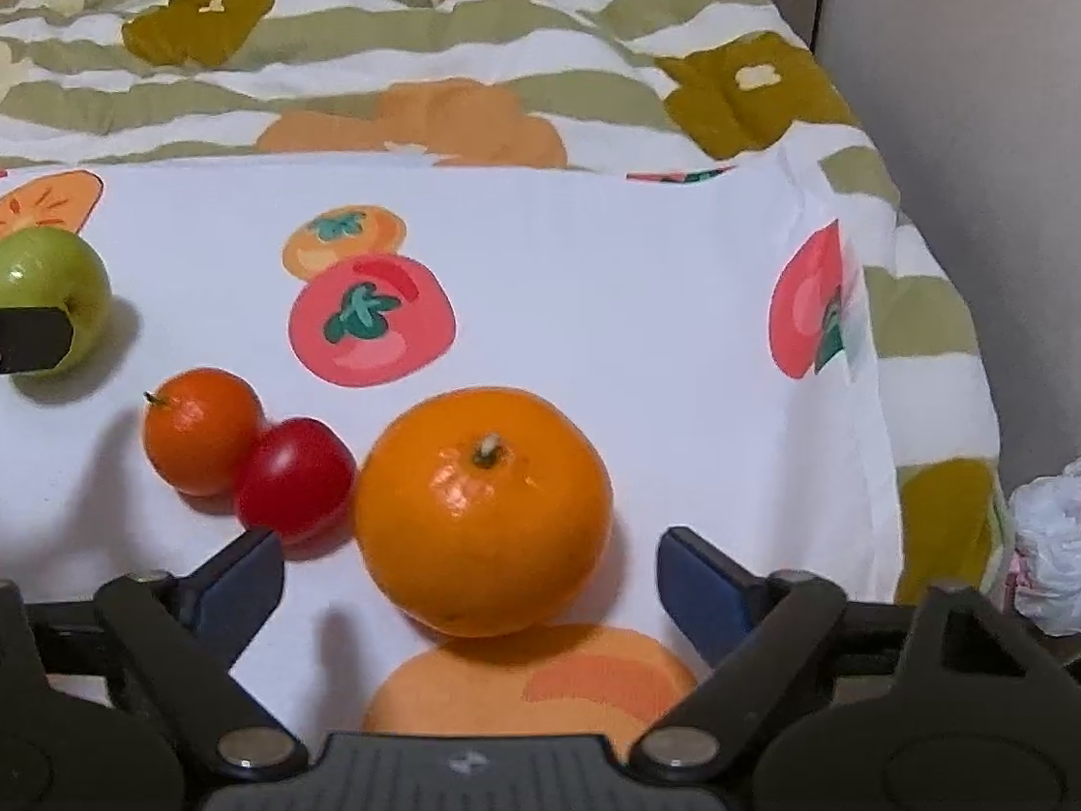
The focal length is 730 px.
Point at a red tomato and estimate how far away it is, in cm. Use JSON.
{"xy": [375, 319], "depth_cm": 24.9}
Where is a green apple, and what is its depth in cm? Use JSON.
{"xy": [42, 267], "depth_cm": 21.1}
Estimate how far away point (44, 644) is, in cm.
7.5
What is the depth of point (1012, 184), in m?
0.609
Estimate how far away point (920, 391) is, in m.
0.398
